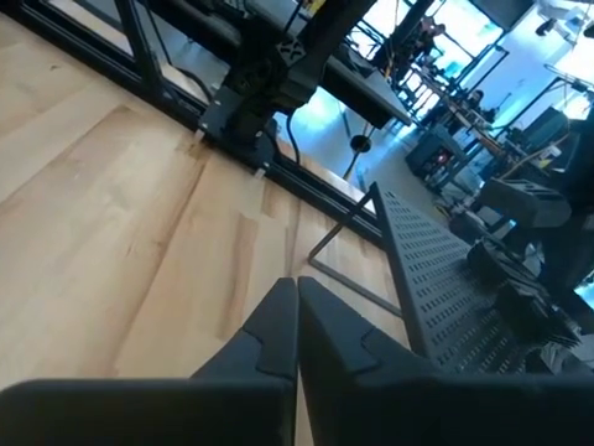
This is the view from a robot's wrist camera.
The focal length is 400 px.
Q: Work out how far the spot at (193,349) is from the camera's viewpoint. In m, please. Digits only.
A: 0.32
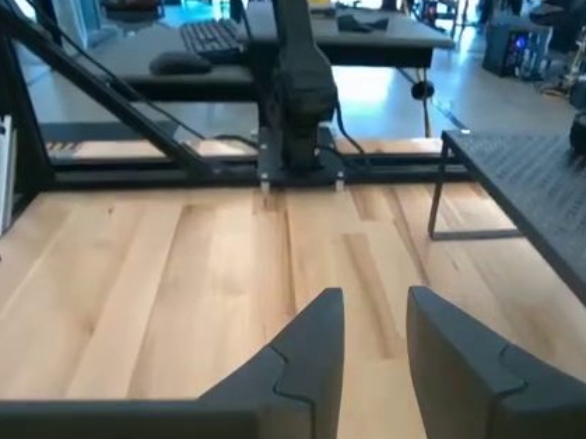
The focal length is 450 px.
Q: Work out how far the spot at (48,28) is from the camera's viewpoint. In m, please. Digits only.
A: 0.59
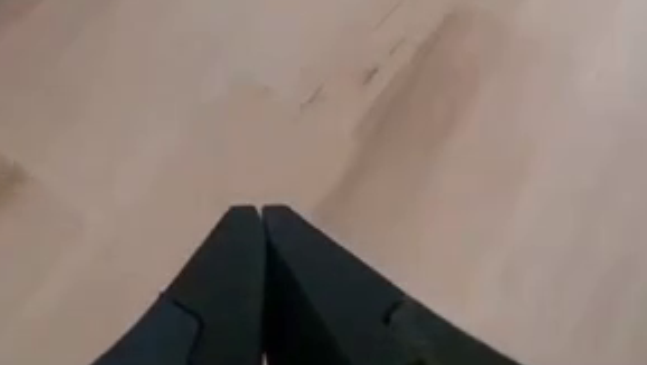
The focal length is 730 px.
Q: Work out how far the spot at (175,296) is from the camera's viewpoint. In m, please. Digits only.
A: 0.07
